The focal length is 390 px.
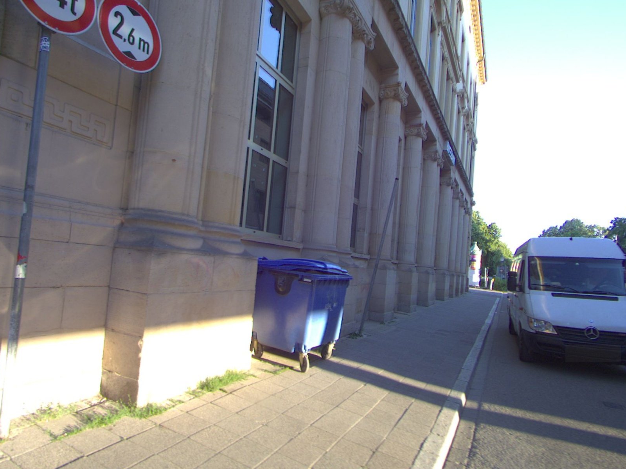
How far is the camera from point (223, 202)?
418 centimetres

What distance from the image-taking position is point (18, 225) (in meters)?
2.69

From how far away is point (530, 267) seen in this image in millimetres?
8035

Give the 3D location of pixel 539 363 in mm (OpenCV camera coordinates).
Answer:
(4400, 2418, 7683)

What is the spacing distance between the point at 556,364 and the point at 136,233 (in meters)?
8.01

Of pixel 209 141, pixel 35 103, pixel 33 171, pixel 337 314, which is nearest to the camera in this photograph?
pixel 33 171

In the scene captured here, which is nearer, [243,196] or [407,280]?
[243,196]

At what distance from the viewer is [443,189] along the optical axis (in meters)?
19.8

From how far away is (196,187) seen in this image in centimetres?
376

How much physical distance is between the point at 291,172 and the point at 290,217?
0.77 metres

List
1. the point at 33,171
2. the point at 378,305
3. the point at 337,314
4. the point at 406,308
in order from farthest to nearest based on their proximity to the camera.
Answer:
the point at 406,308 > the point at 378,305 > the point at 337,314 > the point at 33,171

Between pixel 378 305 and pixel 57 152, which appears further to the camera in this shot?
pixel 378 305

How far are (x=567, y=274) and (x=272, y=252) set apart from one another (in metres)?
7.55

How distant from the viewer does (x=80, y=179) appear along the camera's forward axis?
10.5ft

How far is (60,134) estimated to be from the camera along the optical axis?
10.0ft

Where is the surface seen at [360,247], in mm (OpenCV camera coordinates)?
(1207, 342, 9977)

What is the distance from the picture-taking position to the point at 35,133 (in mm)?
2626

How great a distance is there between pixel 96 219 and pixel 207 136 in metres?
1.40

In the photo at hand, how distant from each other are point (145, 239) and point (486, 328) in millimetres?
11262

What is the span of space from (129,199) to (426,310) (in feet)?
42.3

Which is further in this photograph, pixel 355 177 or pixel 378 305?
pixel 378 305

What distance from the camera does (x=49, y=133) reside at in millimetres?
2981

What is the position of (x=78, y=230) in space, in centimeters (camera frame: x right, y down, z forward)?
(-194, -3, 312)
